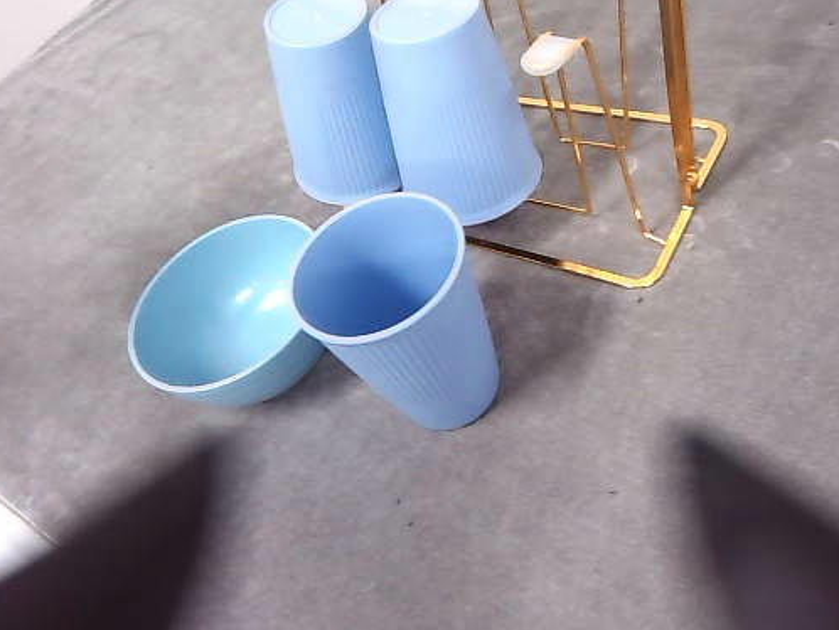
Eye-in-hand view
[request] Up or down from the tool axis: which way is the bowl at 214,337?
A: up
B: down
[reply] B
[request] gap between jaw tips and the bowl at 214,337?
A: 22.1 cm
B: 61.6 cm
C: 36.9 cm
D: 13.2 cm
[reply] C
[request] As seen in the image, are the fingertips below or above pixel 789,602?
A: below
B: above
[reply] B
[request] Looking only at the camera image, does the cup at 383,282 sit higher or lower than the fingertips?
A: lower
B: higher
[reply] B
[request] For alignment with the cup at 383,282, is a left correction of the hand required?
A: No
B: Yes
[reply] B
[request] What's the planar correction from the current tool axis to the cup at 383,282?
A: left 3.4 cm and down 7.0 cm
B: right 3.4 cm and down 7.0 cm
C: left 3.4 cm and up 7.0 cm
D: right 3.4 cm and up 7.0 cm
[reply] A
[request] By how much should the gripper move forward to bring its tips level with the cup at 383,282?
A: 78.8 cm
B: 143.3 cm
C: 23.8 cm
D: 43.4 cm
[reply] C
